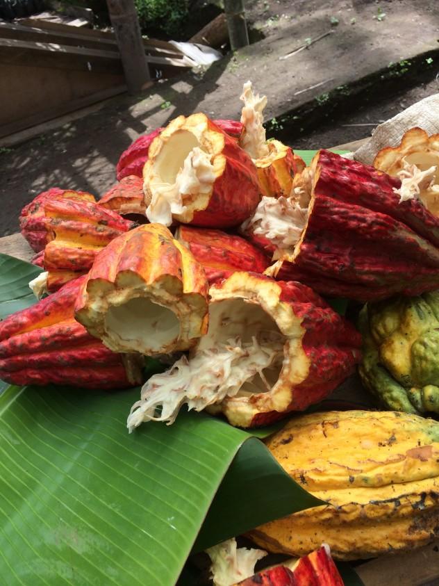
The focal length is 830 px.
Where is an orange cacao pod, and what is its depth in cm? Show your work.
Position in the image: (144, 293)
Opposite edges: (80, 292), (207, 296)
Apparent span = √((207 − 80)² + (296 − 292)²) = 127 px
Real span ≈ 8.7 cm
Distance from the camera = focal length × real span ÷ apparent span = 830 × 8.7 ÷ 127 = 56.9 cm
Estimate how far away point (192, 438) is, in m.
0.601
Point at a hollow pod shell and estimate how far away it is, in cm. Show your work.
Position in the image: (256, 355)
Opposite edges: (131, 409), (344, 320)
Apparent span = √((344 − 131)² + (409 − 320)²) = 231 px
Real span ≈ 17.3 cm
Distance from the camera = focal length × real span ÷ apparent span = 830 × 17.3 ÷ 231 = 62.2 cm
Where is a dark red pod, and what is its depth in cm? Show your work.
Position in the image: (221, 251)
Opposite edges: (175, 235), (266, 267)
Apparent span = √((266 − 175)² + (267 − 235)²) = 96 px
Real span ≈ 7.8 cm
Distance from the camera = focal length × real span ÷ apparent span = 830 × 7.8 ÷ 96 = 67.4 cm
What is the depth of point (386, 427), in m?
0.606
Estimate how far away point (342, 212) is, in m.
0.623
